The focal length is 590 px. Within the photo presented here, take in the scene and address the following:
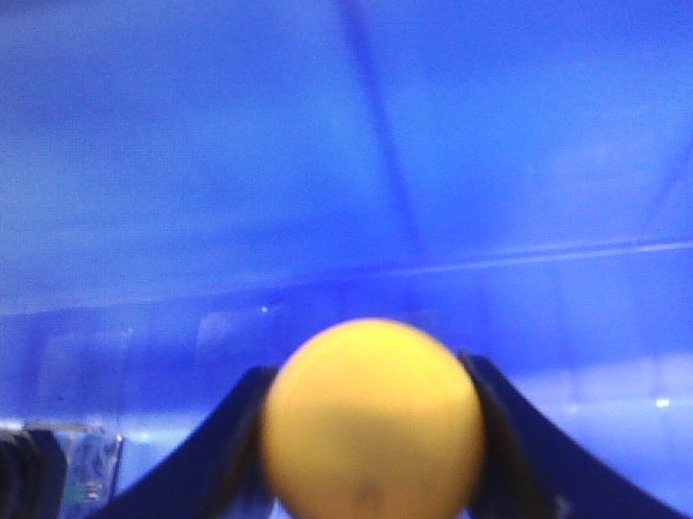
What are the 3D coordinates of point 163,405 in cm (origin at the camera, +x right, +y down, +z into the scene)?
(-5.7, 4.6, 18.8)

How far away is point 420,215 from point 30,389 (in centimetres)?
14.0

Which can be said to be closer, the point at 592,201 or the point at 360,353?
the point at 360,353

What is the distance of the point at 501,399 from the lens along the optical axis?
9.4cm

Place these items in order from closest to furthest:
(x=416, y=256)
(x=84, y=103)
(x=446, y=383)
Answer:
(x=446, y=383) → (x=84, y=103) → (x=416, y=256)

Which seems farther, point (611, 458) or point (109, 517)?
point (611, 458)

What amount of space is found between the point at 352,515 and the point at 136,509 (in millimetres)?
30

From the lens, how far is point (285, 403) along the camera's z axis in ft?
0.312

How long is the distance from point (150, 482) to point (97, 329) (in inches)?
5.38

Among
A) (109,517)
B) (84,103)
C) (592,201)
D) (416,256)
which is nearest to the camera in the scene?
(109,517)

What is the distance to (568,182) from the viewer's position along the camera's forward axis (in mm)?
144

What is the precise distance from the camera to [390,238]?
17.5 cm

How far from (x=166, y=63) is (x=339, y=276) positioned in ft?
0.320

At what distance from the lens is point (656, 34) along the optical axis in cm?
9.7

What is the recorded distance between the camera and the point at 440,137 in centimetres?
12.5

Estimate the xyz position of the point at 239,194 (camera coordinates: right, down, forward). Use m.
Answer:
(-0.027, -0.016, 0.147)

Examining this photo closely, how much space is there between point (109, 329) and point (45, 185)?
0.072 meters

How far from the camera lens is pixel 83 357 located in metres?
0.199

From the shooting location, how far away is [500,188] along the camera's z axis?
0.147m

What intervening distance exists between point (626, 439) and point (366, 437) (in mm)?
102

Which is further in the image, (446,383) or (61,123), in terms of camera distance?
(61,123)

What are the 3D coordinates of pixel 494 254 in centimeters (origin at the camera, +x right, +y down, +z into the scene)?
(4.5, -0.2, 17.9)

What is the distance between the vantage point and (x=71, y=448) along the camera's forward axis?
0.574 feet
